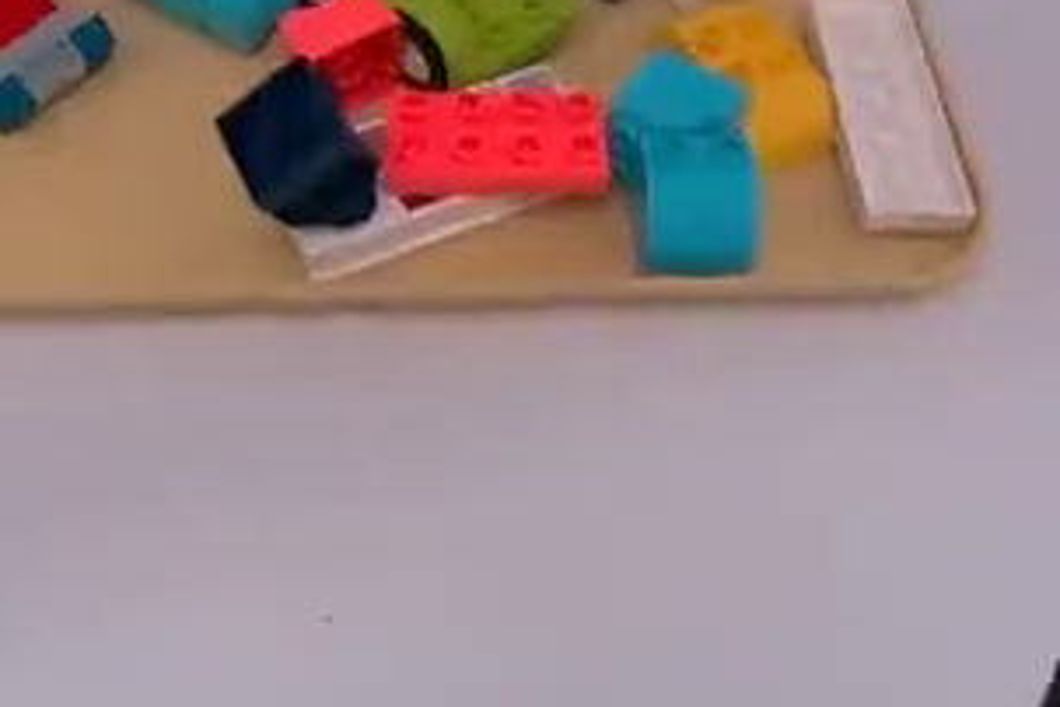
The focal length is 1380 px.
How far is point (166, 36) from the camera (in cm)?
45.6
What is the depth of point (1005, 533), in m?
0.350
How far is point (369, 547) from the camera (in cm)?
34.9
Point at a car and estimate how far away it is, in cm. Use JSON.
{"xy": [484, 1], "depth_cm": 43.7}
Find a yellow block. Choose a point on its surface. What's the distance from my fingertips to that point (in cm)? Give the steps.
Where the fingertips would meet: pixel (402, 698), depth ≈ 9.5 cm
Yellow block: pixel (743, 40), depth ≈ 43.0 cm
Ahead = object depth − fingertip depth = 43.0 − 9.5 = 33.5 cm
Right of the fingertips ≈ 10.9 cm
Down from the fingertips ≈ -8.3 cm
Distance = √(ahead² + right² + down²) = √(33.5² + 10.9² + (-8.3)²) = 36.2 cm
